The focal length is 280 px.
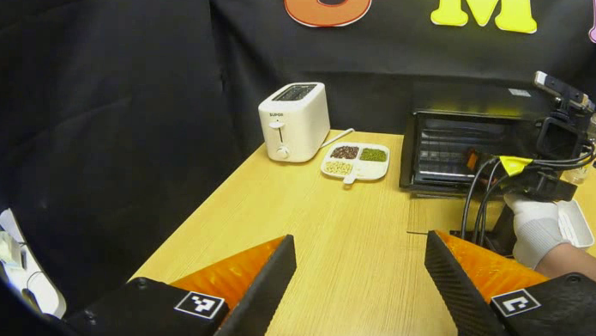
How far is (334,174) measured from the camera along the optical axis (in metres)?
0.608

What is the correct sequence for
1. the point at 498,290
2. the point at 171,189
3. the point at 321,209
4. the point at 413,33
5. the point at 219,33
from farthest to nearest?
1. the point at 171,189
2. the point at 219,33
3. the point at 413,33
4. the point at 321,209
5. the point at 498,290

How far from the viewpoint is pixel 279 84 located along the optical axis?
83.7 centimetres

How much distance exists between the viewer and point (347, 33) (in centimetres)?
68.1

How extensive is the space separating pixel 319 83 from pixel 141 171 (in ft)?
2.047

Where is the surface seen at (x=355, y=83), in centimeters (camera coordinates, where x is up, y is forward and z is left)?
(28.0, 75.7, -16.5)

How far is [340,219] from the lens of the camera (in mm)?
510

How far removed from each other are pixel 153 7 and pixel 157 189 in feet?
2.011

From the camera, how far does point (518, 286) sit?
0.244ft

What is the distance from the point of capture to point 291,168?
2.239 feet

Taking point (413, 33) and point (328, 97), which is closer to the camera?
point (413, 33)

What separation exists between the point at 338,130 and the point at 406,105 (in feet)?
0.769

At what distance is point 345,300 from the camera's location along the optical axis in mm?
360

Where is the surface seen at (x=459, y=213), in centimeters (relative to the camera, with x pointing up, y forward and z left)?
(-11.2, 45.6, -30.1)

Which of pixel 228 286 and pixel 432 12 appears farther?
pixel 432 12

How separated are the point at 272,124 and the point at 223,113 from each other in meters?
0.354

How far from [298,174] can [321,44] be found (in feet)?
1.414

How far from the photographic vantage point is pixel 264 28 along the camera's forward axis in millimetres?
727

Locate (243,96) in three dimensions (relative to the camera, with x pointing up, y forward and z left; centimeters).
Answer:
(26.8, 90.5, 19.4)

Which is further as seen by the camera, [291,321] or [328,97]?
[328,97]

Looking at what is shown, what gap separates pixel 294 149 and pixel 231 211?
22.7 cm

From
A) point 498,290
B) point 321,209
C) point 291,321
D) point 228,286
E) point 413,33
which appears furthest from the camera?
point 413,33

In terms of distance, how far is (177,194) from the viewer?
888mm
